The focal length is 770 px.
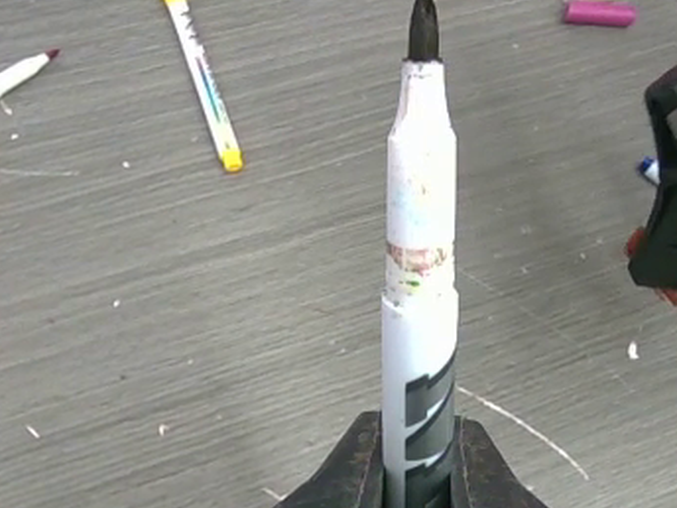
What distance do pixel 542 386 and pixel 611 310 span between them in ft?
0.191

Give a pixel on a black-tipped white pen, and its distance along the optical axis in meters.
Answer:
(422, 223), 0.092 meters

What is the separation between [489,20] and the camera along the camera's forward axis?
1.493 ft

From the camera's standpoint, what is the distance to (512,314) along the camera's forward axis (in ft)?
1.281

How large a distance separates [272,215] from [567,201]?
158 millimetres

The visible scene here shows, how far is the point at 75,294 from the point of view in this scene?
1.252 ft

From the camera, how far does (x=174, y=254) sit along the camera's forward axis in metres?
0.392

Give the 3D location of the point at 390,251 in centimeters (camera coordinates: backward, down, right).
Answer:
(-9.5, 0.0, 0.7)

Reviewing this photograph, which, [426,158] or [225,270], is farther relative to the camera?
[225,270]

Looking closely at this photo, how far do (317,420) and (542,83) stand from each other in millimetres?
229

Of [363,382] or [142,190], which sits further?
[142,190]

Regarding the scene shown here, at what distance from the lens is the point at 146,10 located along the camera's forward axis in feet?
1.448

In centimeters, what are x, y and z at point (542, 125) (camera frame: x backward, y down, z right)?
(-43.2, -7.2, 11.4)

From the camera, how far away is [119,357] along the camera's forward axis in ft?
1.219

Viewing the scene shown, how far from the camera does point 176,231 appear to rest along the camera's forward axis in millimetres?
396

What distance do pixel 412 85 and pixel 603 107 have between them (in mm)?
385

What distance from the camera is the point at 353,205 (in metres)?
0.407

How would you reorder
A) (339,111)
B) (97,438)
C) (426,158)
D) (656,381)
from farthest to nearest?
(339,111), (656,381), (97,438), (426,158)
